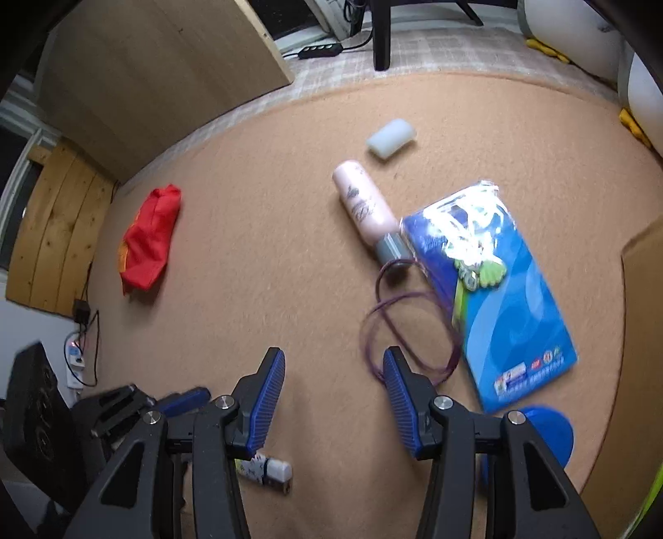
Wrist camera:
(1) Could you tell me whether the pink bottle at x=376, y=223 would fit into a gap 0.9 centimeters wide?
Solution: no
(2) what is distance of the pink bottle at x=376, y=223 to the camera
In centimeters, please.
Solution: ~12.6 centimeters
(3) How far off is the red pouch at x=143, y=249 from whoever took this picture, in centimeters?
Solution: ~21.1 centimeters
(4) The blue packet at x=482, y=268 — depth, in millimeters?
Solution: ~108 millimeters
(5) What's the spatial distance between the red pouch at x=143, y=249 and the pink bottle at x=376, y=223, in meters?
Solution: ~0.235 meters
